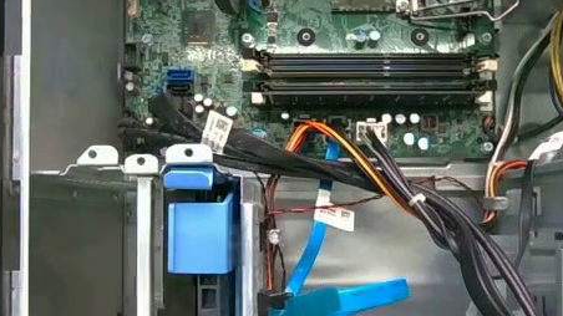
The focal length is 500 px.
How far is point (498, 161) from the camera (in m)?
0.31
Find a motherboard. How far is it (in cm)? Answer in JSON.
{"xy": [272, 21], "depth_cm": 32.3}
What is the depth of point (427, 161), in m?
0.33
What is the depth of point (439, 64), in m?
0.32
